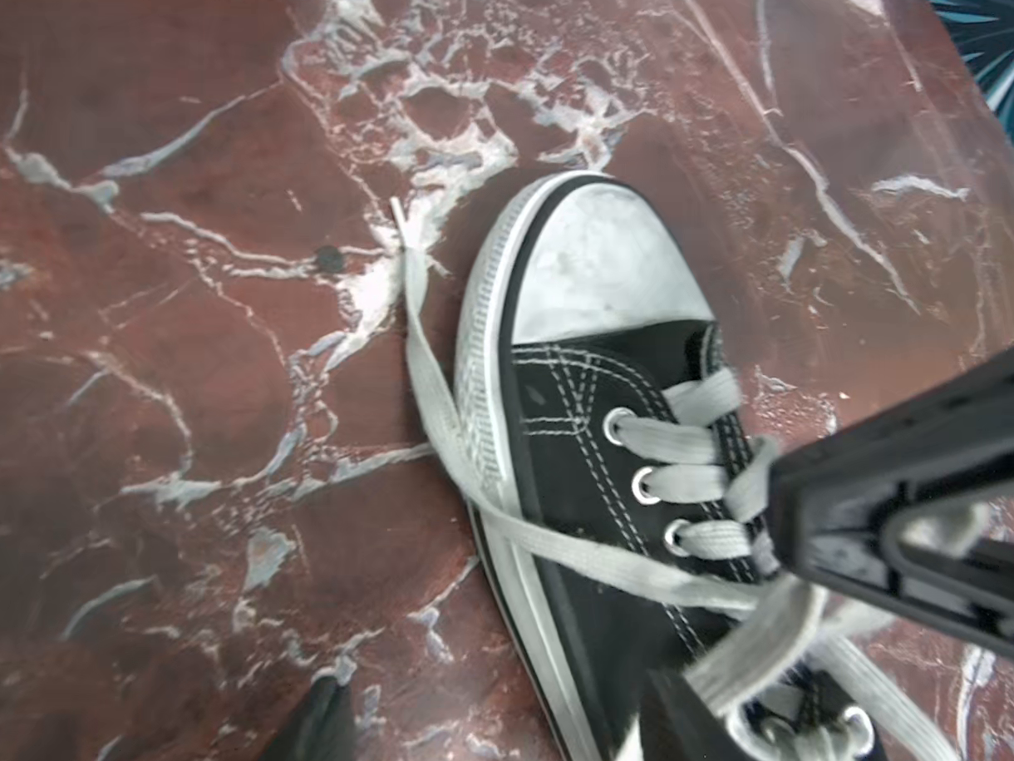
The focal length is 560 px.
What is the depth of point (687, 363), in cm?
16.1
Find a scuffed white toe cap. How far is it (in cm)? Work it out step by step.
Position in the image: (610, 279)
Edges: (592, 184), (612, 331)
Apparent size = √((612 - 592)² + (331 - 184)²) = 148 px
Real size ≈ 4.3 cm
Distance = focal length × real size / apparent size = 560 × 4.3 / 148 = 16.3 cm
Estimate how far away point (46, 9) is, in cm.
15.1
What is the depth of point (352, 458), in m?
0.15
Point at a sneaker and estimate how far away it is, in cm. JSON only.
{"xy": [605, 466], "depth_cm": 15.2}
